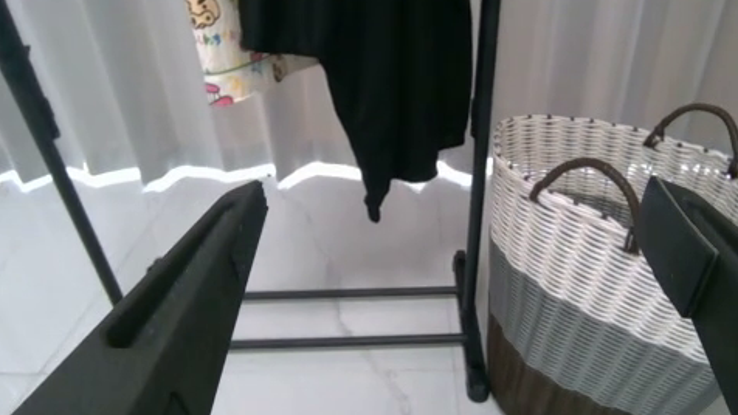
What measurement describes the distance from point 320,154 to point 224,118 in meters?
0.308

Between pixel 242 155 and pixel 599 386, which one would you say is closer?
pixel 599 386

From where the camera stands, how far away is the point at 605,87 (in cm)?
149.4

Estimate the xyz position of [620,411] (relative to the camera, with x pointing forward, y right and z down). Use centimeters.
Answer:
(69.0, 36.3, 29.4)

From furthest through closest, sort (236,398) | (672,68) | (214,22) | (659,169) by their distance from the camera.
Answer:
(672,68)
(236,398)
(659,169)
(214,22)

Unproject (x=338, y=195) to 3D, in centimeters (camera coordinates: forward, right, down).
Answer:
(148.6, -8.7, -3.6)

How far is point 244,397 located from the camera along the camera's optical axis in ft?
3.076

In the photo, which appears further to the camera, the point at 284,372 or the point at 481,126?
the point at 284,372

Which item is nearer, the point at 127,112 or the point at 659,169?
the point at 659,169

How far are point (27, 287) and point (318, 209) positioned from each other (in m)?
0.694

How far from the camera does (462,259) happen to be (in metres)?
1.193

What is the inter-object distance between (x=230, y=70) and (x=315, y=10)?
126mm

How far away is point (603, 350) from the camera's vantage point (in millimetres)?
651

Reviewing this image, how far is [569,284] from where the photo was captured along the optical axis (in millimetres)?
645

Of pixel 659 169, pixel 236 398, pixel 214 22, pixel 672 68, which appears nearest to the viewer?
pixel 214 22

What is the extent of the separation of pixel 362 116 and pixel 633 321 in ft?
1.540

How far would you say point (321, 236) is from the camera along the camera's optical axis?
1.330 meters

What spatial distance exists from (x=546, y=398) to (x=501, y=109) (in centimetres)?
100.2

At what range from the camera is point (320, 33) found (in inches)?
24.65

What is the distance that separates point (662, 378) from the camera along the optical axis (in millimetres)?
627

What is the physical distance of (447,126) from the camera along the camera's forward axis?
0.864 metres

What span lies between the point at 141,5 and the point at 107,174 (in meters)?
0.525

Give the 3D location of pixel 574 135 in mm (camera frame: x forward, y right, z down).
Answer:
(876, 371, -132)
